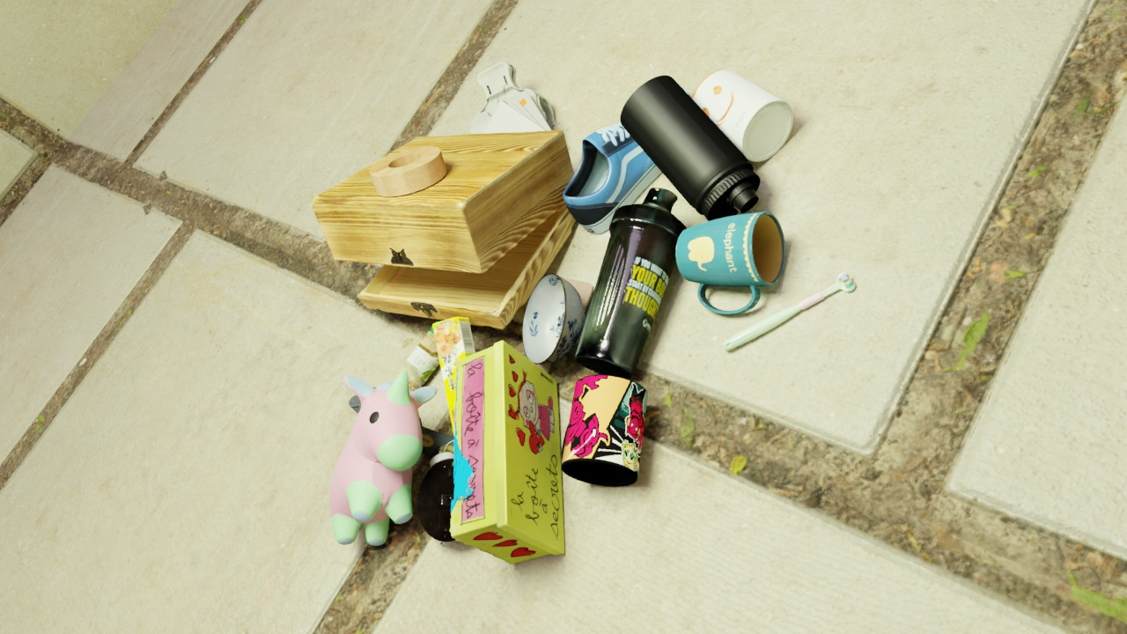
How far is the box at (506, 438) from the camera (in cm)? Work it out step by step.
Edges: (508, 343), (506, 562)
Actual size parallel to the image plane ≈ 24.6 cm
Size in the image = √((508 − 506)² + (562 − 343)²) = 219 px
Focal length ≈ 810 px
Depth = focal length × actual size / size in the image = 810 × 24.6 / 219 = 91.0 cm
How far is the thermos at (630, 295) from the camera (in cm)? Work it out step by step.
Edges: (659, 188), (607, 375)
Actual size parallel to the image plane ≈ 23.1 cm
Size in the image = √((659 − 607)² + (375 − 188)²) = 194 px
Depth = focal length × actual size / size in the image = 810 × 23.1 / 194 = 96.4 cm
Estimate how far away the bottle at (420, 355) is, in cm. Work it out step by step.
Edges: (429, 327), (411, 388)
Actual size parallel to the image plane ≈ 8.7 cm
Size in the image = √((429 − 411)² + (388 − 327)²) = 64 px
Depth = focal length × actual size / size in the image = 810 × 8.7 / 64 = 110.1 cm
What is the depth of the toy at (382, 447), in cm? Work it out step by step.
Edges: (402, 371), (377, 547)
Actual size parallel to the image plane ≈ 21.9 cm
Size in the image = √((402 − 377)² + (547 − 371)²) = 178 px
Depth = focal length × actual size / size in the image = 810 × 21.9 / 178 = 99.7 cm
